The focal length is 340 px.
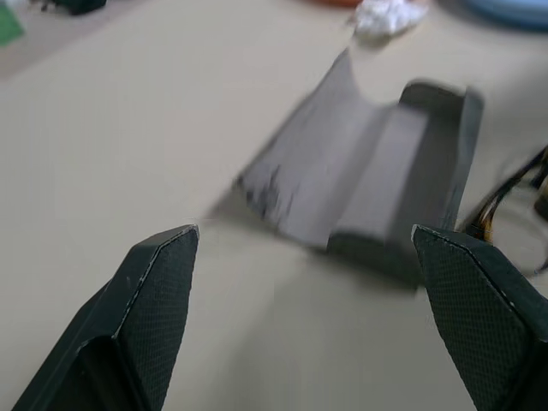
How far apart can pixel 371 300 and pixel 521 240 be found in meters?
0.096

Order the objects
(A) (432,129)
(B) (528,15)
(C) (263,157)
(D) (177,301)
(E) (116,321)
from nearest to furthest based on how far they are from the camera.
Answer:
(E) (116,321), (D) (177,301), (C) (263,157), (A) (432,129), (B) (528,15)

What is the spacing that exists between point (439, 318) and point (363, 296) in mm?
87

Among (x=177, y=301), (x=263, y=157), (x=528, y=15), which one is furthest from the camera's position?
(x=528, y=15)

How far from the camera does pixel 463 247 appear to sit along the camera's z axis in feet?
0.248

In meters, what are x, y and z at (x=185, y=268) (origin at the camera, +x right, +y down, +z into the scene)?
(-0.024, 0.016, 0.090)

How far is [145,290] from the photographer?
0.065m

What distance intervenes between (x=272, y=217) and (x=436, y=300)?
0.120 m

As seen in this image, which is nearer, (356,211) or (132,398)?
(132,398)

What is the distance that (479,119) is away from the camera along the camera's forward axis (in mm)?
224

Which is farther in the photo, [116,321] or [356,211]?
[356,211]

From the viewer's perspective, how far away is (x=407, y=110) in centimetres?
26.1

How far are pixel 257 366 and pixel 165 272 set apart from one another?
8.9cm

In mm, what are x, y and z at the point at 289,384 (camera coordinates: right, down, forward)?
(7, 74, 139)

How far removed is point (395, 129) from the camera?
10.00 inches

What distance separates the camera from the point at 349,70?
0.840 feet

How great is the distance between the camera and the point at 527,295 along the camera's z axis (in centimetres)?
6.2

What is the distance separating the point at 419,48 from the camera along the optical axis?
327 mm

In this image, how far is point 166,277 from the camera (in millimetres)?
75

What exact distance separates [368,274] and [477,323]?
11.2 cm

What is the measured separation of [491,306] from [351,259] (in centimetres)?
12.0

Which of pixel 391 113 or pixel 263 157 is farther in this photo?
pixel 391 113

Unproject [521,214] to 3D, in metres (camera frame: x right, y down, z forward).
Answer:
(0.146, 0.005, 0.198)
